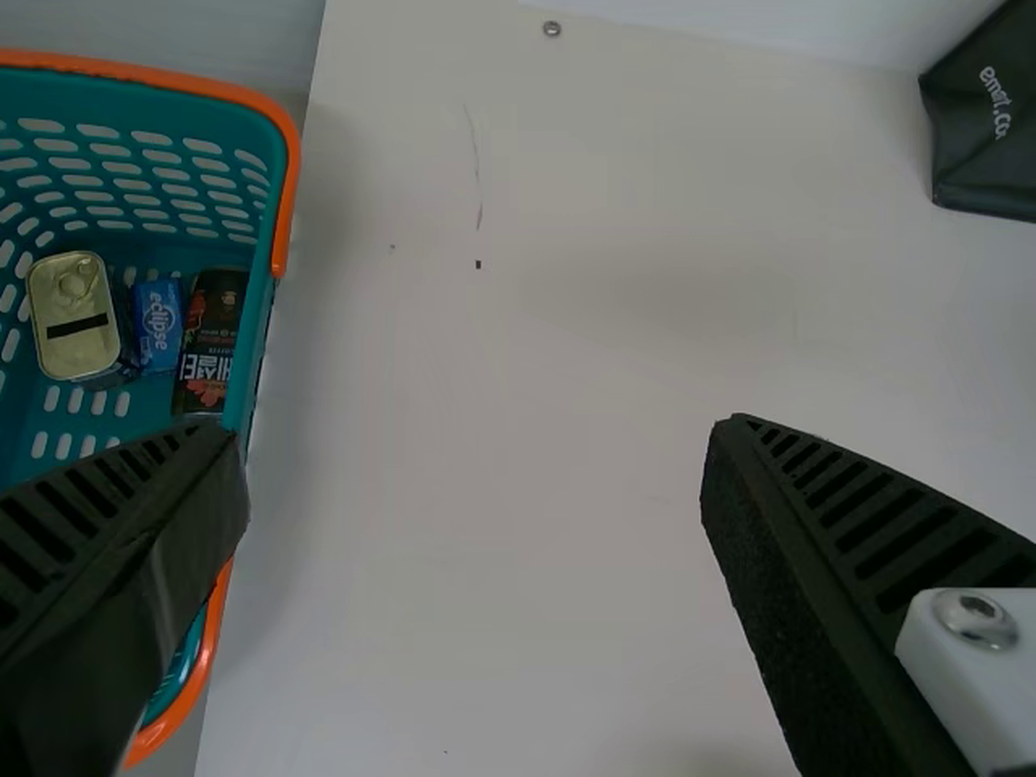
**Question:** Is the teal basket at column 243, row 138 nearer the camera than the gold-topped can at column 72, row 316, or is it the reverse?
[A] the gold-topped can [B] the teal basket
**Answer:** B

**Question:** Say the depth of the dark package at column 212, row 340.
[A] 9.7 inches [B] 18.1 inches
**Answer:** B

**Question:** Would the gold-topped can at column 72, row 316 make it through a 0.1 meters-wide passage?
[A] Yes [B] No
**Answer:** A

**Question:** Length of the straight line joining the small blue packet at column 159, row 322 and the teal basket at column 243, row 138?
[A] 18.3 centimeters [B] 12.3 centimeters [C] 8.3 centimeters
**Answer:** A

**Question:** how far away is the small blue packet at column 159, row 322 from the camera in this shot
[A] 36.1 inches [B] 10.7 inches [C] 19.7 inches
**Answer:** C

